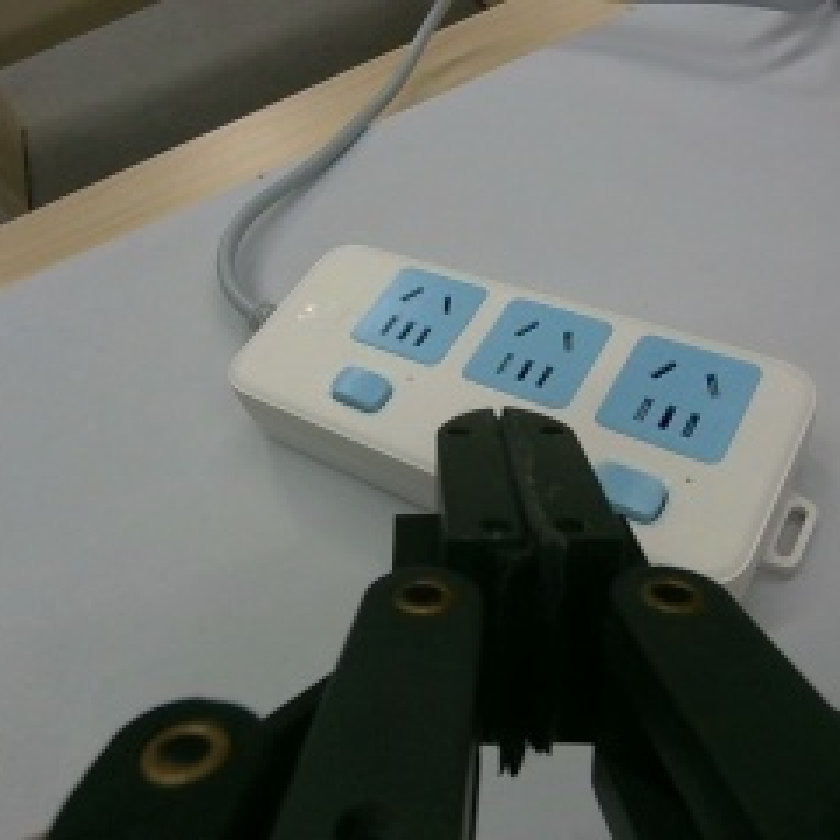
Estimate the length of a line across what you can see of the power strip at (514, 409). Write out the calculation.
Real size ≈ 16.4 cm
Opposite edges: (254, 338), (788, 484)
Size in pixels = sqrt((788 - 254)^2 + (484 - 338)^2) = 554 px
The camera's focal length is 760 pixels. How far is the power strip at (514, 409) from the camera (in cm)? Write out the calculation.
Distance = focal length * real size / size in pixels = 760 * 16.4 / 554 = 22.5 cm
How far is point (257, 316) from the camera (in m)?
0.270
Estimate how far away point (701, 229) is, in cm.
27.8
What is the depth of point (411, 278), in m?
0.250
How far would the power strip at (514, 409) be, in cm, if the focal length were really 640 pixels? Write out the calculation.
Distance = focal length * real size / size in pixels = 640 * 16.4 / 554 = 18.9 cm
